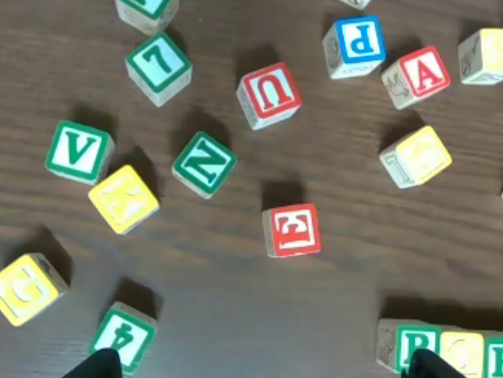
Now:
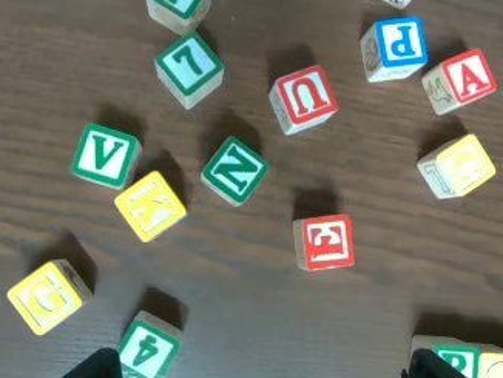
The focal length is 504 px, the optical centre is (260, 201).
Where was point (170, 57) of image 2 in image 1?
[140, 56]
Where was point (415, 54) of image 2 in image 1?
[374, 52]
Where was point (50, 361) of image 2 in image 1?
[28, 353]
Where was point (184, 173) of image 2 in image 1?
[156, 168]
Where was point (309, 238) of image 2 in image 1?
[277, 226]
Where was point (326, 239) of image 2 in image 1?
[293, 227]
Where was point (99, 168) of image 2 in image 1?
[72, 163]
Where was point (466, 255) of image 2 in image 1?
[427, 241]
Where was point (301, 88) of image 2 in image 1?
[266, 85]
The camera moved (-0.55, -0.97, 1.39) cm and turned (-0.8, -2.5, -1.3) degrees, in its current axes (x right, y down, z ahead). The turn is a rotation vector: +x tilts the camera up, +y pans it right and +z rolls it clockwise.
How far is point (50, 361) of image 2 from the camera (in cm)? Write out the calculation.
Same point in image 1: (28, 353)
Lens distortion: small
With the camera's turn undone = (28, 353) rotated by (0.8, 2.5, 1.3) degrees = (52, 338)
Disparity in y = 338 - 361 = -23 px
Pixels from centre = 338 - 201 = 137 px
Depth = (focal length * move down - pixels from centre * move ahead) / disparity = (504 * (-0.97) - 137 * 1.39) / (-23) = (-488.88 - 190.43) / (-23) = -679.31 / (-23) = 29.5 cm
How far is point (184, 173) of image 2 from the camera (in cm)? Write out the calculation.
Same point in image 1: (156, 168)
Lens distortion: small
With the camera's turn undone = (156, 168) rotated by (0.8, 2.5, 1.3) degrees = (179, 159)
Disparity in y = 159 - 173 = -14 px
Pixels from centre = 159 - 201 = -42 px
Depth = (focal length * move down - pixels from centre * move ahead) / disparity = (504 * (-0.97) - (-42) * 1.39) / (-14) = (-488.88 - (-58.38)) / (-14) = -430.5 / (-14) = 30.8 cm
